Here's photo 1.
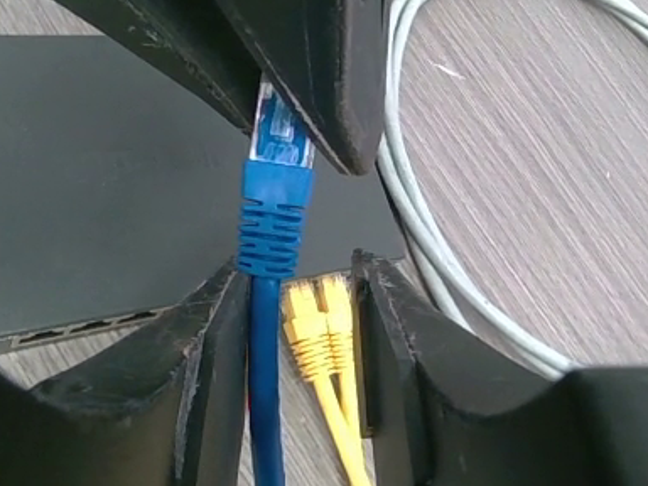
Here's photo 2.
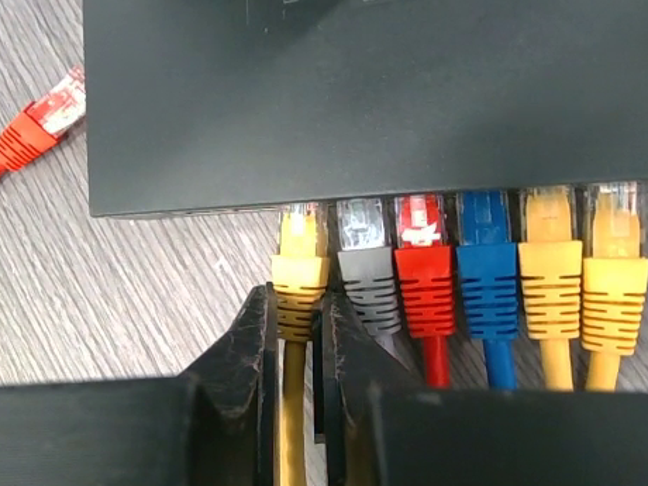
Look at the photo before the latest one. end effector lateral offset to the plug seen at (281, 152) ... Left by 0.4cm.
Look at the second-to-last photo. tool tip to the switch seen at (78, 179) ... 9.4cm.
